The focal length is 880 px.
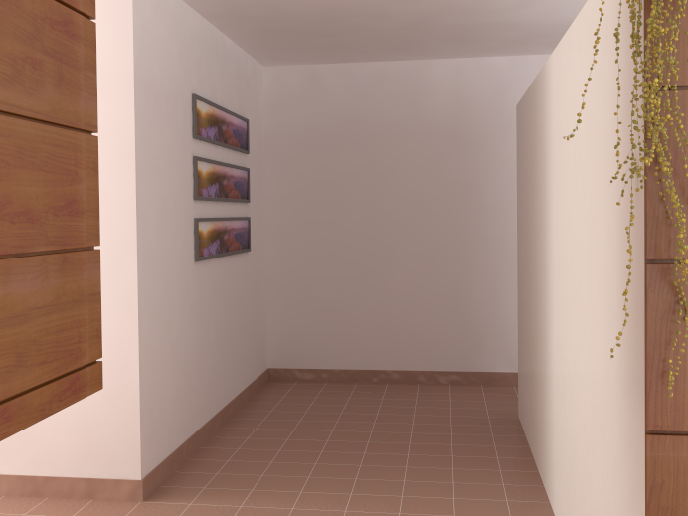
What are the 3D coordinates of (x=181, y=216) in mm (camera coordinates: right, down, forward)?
(-877, -225, 4707)

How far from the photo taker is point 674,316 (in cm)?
210

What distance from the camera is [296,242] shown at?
22.9 feet

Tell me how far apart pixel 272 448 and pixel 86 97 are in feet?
9.62

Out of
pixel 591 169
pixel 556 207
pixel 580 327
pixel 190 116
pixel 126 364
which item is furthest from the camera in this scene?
pixel 190 116

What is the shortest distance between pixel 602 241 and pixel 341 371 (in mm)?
4463

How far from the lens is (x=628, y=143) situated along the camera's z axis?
89.6 inches

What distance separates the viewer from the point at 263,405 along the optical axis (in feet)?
20.1

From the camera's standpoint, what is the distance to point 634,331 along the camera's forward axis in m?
2.23

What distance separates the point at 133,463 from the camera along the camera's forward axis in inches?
160

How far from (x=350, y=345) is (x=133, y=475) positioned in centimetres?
308

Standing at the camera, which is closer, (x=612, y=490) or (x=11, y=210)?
(x=11, y=210)

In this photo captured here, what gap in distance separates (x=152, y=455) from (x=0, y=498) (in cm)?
73

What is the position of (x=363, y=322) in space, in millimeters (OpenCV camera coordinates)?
(149, 505, 6937)

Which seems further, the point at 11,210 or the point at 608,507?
the point at 608,507

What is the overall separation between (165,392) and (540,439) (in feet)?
6.20

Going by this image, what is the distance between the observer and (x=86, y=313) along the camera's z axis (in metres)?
2.52

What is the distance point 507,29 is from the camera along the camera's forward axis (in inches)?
226

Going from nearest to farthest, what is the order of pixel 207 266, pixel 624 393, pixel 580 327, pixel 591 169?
pixel 624 393, pixel 591 169, pixel 580 327, pixel 207 266

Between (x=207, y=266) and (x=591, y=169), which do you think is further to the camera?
(x=207, y=266)

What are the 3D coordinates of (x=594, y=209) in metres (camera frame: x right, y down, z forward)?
(0.78, -0.15, 2.81)

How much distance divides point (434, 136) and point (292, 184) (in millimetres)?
1164

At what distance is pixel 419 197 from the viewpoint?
6.84 metres
